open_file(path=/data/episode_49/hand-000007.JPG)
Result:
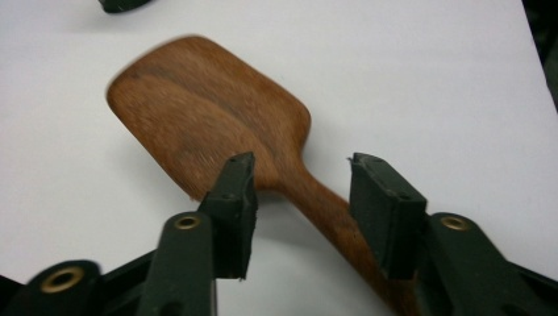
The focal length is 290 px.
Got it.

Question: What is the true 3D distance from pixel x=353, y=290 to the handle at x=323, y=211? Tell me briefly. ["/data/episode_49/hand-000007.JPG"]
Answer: It's about 0.04 m.

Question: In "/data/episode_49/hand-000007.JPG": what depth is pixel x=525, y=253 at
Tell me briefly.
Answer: Approximately 0.13 m.

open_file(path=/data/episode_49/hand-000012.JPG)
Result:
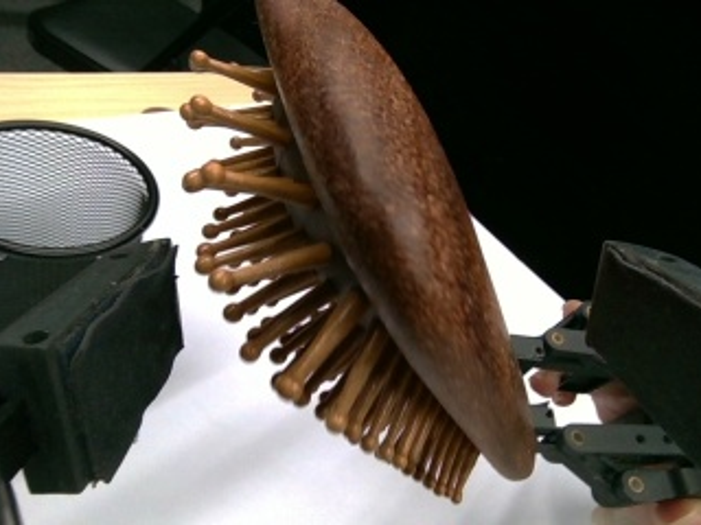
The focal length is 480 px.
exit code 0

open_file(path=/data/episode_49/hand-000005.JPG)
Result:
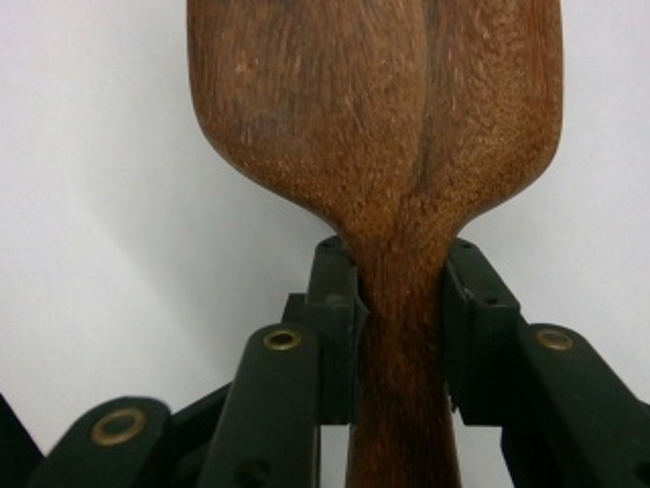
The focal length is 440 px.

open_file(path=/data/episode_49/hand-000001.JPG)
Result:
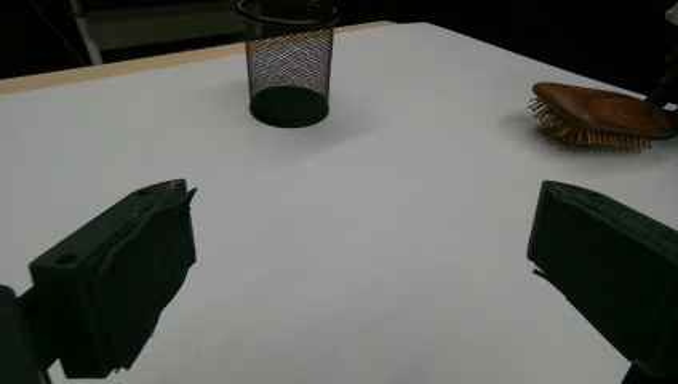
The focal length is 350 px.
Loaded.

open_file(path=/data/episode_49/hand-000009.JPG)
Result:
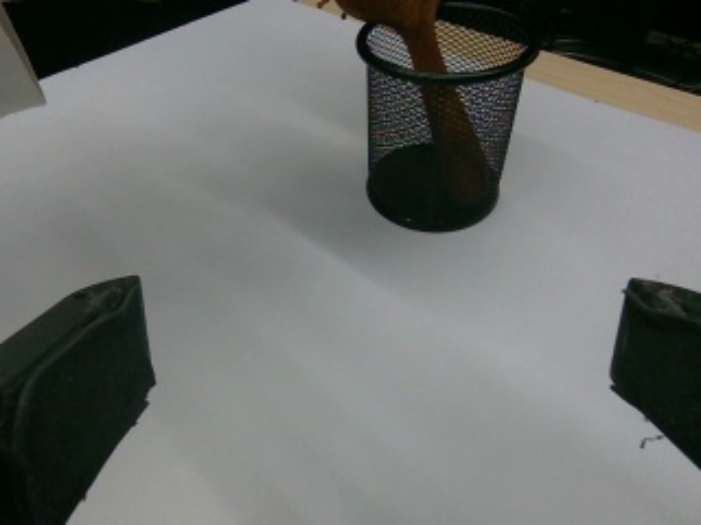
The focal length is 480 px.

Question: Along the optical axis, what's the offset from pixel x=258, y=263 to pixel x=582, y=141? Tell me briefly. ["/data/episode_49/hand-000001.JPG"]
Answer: Pixel x=582, y=141 is farther by 0.13 m.

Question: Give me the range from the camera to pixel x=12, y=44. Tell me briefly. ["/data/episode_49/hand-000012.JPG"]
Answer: Maybe 1.43 m.

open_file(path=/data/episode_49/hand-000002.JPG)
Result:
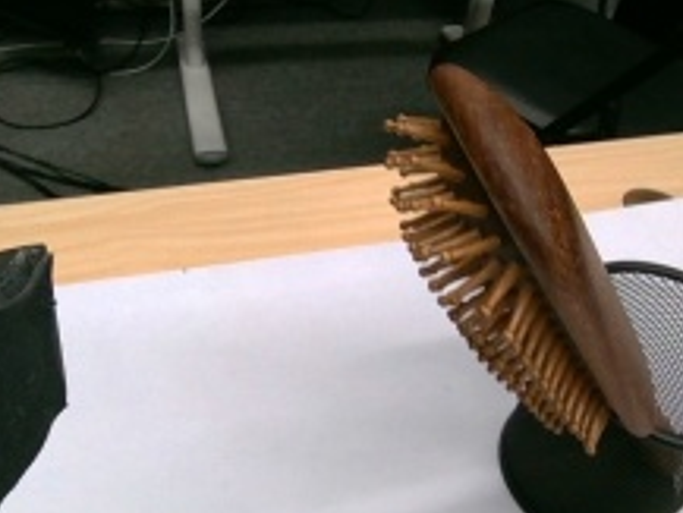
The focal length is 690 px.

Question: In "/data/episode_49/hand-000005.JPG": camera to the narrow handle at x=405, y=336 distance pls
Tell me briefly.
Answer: Looks like 0.08 m.

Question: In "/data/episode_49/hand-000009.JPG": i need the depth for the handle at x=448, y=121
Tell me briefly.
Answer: Maybe 0.23 m.

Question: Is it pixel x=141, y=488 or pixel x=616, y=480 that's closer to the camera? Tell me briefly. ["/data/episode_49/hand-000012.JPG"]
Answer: Pixel x=616, y=480 is closest.

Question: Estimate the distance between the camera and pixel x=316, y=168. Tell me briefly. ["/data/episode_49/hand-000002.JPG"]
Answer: Around 1.52 m.

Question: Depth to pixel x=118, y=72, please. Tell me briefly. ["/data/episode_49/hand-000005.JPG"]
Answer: About 0.16 m from the camera.

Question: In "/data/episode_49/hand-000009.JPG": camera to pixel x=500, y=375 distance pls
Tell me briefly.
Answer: Looks like 0.22 m.

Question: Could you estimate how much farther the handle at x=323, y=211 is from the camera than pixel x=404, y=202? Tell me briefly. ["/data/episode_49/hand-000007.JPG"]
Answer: The handle at x=323, y=211 is farther by 0.06 m.

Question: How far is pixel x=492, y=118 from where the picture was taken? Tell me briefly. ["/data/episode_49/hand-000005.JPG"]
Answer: That's 0.07 m.

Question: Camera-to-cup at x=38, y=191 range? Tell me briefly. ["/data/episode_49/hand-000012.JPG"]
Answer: 0.24 m from the camera.

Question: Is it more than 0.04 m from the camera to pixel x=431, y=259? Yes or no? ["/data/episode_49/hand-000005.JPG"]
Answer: Yes.

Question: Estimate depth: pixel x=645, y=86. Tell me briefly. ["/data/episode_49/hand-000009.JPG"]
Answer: About 0.42 m.

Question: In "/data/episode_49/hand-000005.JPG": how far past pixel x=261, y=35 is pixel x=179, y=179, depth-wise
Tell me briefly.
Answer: By about 0.08 m.

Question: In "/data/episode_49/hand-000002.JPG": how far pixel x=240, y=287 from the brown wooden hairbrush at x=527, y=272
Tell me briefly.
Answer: They're about 0.25 m apart.

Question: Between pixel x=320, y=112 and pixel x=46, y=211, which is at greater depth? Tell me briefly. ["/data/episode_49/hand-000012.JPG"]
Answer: Looks like pixel x=46, y=211.

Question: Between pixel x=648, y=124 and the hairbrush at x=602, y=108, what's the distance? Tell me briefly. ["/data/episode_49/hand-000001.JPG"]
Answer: I'd say 0.05 m.

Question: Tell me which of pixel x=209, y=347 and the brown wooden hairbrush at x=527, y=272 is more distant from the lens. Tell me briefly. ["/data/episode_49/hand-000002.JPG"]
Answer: Pixel x=209, y=347 is more distant.

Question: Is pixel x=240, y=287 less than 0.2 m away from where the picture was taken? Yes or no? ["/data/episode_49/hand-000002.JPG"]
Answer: No.

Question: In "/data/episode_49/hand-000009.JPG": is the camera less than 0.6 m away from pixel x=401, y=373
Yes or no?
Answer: Yes.

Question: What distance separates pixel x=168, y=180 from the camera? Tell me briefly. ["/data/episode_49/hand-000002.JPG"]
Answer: Approximately 1.45 m.

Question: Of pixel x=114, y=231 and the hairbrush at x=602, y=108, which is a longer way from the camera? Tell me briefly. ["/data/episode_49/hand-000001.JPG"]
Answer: The hairbrush at x=602, y=108 is further away.

